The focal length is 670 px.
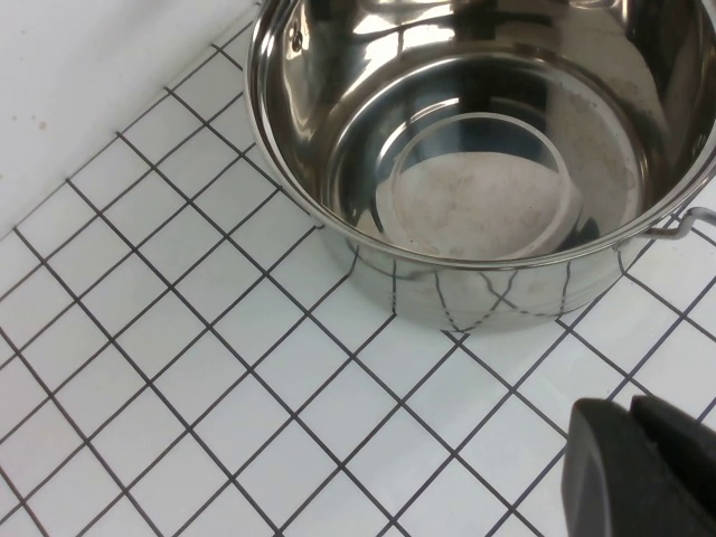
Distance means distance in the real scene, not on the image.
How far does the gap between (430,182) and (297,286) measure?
0.111m

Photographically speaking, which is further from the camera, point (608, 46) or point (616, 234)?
point (608, 46)

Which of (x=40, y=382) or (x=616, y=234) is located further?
(x=40, y=382)

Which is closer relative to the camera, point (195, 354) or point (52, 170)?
point (195, 354)

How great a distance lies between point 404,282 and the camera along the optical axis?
0.334m

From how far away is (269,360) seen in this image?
0.413 m

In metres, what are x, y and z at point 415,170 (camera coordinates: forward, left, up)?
(0.445, -0.037, 0.067)

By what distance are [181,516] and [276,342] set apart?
112mm

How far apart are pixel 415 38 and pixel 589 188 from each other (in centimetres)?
14.9

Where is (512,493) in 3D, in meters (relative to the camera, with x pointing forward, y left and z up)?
(0.360, -0.082, -0.119)

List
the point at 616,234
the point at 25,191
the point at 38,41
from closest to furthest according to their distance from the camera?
the point at 616,234 → the point at 38,41 → the point at 25,191

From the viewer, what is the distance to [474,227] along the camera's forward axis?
1.389ft

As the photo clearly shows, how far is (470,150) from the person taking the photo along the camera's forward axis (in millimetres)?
445

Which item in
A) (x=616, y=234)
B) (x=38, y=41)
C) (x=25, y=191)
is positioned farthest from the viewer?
(x=25, y=191)

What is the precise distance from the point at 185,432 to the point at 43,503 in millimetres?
93

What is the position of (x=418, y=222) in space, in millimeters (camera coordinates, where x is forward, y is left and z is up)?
(431, -38, 32)

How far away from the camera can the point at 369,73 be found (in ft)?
1.470

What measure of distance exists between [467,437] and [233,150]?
0.842 ft

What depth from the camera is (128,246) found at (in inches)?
18.22

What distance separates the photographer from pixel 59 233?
475mm

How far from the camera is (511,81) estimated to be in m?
0.453

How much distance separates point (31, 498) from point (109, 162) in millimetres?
232

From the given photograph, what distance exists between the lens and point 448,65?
458 millimetres
